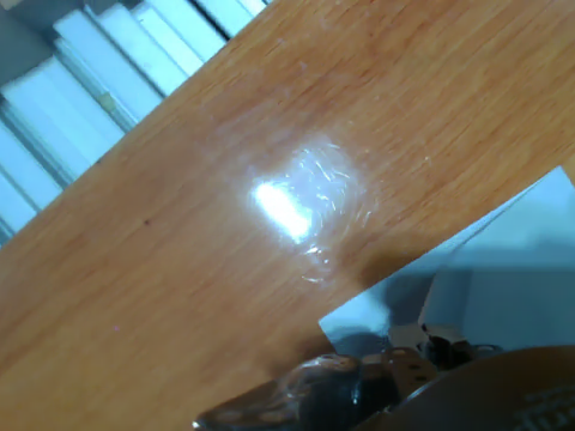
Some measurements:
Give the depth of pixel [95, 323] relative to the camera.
12.1 in
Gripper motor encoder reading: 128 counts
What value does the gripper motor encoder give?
128 counts
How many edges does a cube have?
Twelve edges
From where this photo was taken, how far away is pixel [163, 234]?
12.0 in
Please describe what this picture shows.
A tilted view of a wooden surface with a bright glare spot, pale sheets that look like paper at the lower right, a row of pale, flat items at the upper left, and dark gripper parts at the bottom edge.
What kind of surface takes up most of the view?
It is a smooth brown surface with a wood grain.
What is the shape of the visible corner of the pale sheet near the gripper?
Pointed and angular
